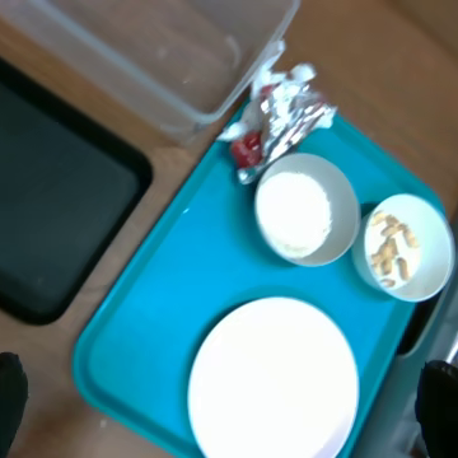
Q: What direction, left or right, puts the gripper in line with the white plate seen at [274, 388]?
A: right
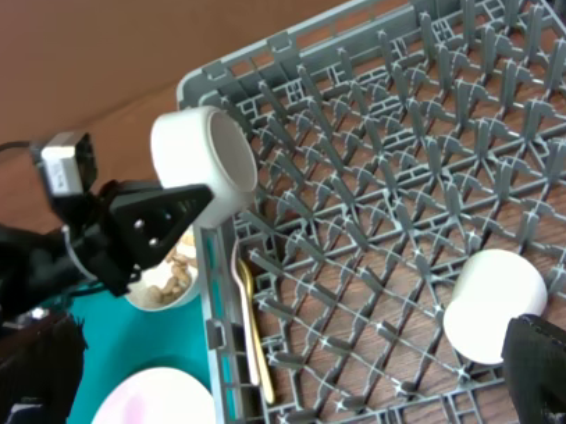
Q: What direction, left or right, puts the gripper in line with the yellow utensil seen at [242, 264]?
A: left
